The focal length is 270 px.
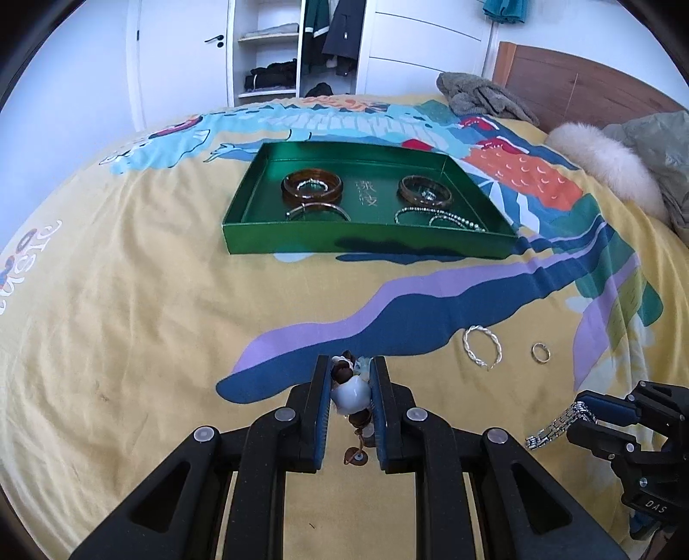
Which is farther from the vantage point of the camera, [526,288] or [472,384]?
[526,288]

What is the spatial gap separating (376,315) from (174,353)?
0.158 m

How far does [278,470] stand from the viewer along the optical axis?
57 mm

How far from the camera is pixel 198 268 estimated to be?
8.49 inches

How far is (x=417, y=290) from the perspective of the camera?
0.217 metres

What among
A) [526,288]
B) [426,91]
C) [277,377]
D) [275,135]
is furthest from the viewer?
[426,91]

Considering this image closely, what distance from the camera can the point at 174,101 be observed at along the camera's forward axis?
1.353 m

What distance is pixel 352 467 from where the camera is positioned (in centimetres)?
13.2

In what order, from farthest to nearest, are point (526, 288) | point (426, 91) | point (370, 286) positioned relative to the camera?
point (426, 91) → point (526, 288) → point (370, 286)

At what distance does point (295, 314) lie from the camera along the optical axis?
0.197 meters

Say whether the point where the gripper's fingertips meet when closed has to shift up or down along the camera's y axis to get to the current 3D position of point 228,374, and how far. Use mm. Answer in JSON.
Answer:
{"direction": "down", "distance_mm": 21}

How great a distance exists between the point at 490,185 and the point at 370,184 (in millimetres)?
190

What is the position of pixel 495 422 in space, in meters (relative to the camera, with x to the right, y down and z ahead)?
(0.104, 0.092, 0.152)

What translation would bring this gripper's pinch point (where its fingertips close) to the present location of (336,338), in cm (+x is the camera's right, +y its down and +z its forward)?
(-0.9, -0.3, 5.6)

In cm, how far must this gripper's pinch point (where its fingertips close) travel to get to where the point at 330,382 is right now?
2.5

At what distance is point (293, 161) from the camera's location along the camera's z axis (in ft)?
1.199

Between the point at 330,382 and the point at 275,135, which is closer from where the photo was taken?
the point at 330,382

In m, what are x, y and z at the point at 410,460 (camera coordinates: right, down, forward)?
(0.018, 0.049, 0.065)

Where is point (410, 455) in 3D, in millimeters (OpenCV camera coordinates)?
(17, 47, 66)

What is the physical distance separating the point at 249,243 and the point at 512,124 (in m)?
0.786

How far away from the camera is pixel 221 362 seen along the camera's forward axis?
0.551 feet

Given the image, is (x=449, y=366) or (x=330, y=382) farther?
(x=449, y=366)

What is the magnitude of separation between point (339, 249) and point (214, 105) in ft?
7.092

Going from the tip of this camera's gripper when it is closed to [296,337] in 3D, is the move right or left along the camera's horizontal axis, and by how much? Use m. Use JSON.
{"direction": "left", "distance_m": 0.038}

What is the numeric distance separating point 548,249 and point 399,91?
1.397m

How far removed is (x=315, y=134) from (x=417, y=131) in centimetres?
26.7

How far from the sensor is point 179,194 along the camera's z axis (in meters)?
0.293
